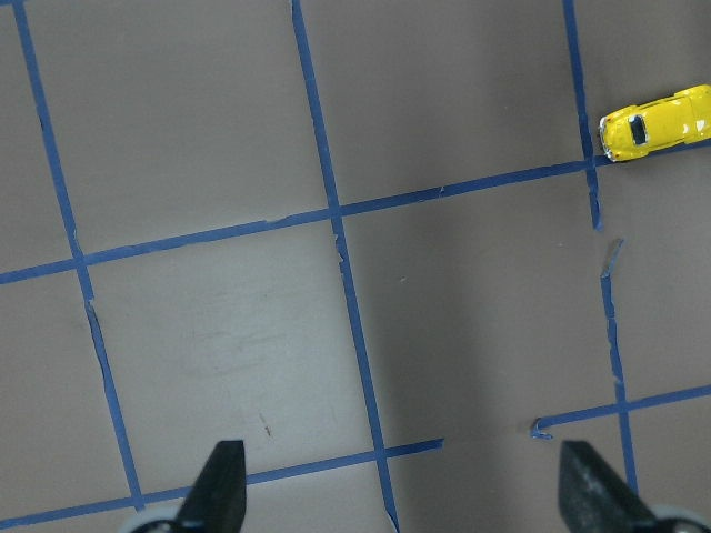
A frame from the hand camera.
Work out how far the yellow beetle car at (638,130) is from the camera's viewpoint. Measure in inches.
17.7 inches
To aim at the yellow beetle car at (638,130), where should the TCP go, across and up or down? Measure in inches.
9.0 inches right and 5.7 inches up
